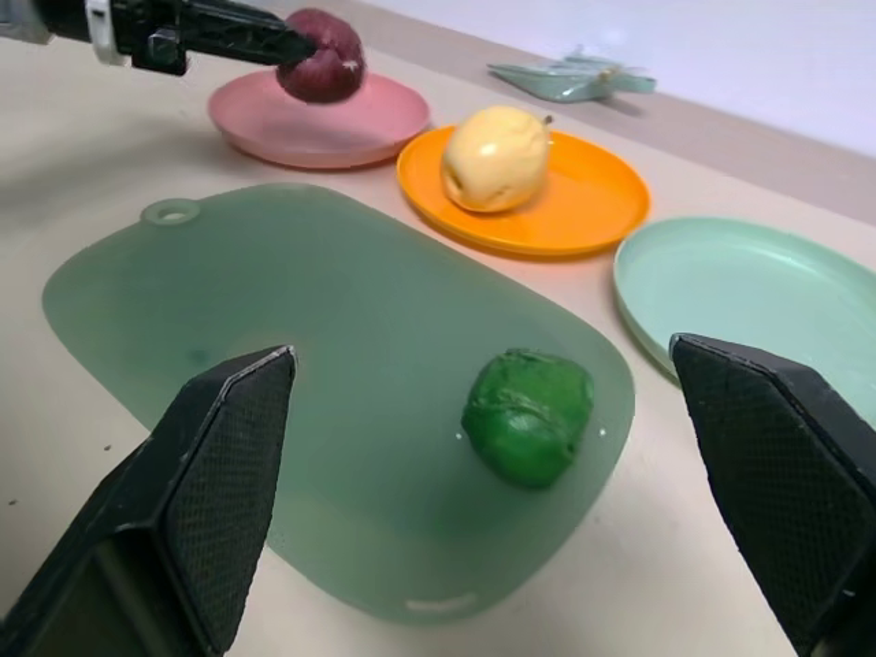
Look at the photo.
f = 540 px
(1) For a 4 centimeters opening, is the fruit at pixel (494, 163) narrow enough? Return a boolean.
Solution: false
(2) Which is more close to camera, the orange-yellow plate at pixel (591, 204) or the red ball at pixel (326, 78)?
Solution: the red ball
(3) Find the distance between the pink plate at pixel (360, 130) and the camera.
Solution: ~0.480 meters
